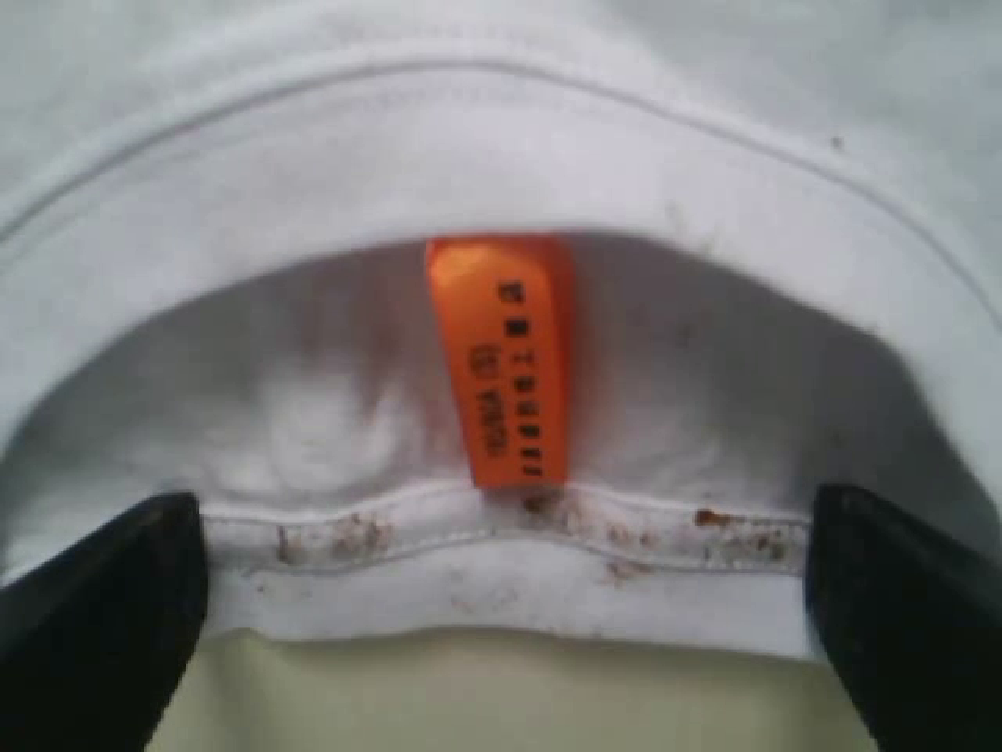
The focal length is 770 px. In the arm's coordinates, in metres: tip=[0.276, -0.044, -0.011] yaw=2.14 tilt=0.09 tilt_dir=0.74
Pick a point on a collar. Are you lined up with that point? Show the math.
Collar: pixel (501, 549)
Where the gripper would land: (508, 547)
Offset right in the image ≈ -0.001 m
Offset up in the image ≈ 0.003 m
Image right, in the arm's axes = (cos(yaw), sin(yaw)) = (cos(2.14), sin(2.14)) = (-0.539, 0.842)
Image up, in the arm's axes = (-sin(yaw), cos(yaw)) = (-0.842, -0.539)
Move = offset right * image right + offset up * image up = -0.001 * (-0.539, 0.842) + 0.003 * (-0.842, -0.539) = (-0.002, -0.002) m
New position = tip + move = (0.276, -0.044) + (-0.002, -0.002) = (0.274, -0.046) m
Length of the move = sqrt((-0.002)^2 + (-0.002)^2) = 0.003 m
Lined up (within 0.02 m)? 0.003 < 0.02, so yes
